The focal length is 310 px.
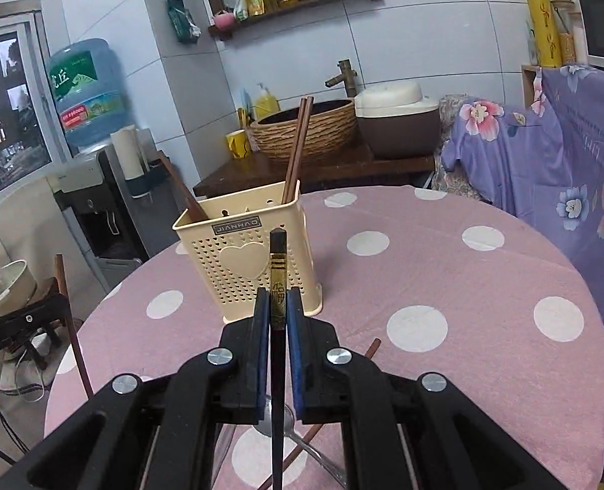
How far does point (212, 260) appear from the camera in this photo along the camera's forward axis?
33.6 cm

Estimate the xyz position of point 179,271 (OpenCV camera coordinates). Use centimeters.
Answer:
(-22.7, 5.2, 54.2)

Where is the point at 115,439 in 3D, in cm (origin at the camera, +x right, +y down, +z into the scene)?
(-3.9, 4.4, 4.8)

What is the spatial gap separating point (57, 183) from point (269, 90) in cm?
96.3

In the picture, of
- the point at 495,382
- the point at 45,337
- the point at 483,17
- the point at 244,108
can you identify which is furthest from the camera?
the point at 244,108

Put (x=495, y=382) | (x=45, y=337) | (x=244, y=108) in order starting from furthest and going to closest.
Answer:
(x=244, y=108) > (x=45, y=337) > (x=495, y=382)

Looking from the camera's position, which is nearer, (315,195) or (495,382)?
(495,382)

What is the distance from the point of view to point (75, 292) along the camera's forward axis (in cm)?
98.6

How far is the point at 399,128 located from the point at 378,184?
205mm

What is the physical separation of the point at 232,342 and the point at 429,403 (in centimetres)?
6.0

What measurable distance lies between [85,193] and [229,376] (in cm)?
110.6

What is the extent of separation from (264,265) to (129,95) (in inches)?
40.45

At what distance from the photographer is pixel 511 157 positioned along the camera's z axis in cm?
62.4

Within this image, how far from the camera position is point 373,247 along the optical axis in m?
0.471

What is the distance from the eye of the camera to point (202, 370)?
74mm

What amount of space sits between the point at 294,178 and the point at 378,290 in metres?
0.176

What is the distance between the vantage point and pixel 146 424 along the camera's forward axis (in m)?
0.063

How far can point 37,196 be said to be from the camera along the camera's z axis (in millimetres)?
830

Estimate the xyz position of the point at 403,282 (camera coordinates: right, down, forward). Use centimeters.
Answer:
(13.2, 4.9, 38.5)

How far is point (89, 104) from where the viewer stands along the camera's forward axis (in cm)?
76.6

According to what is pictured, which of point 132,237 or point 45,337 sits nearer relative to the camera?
point 45,337

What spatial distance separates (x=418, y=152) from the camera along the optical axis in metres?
0.747
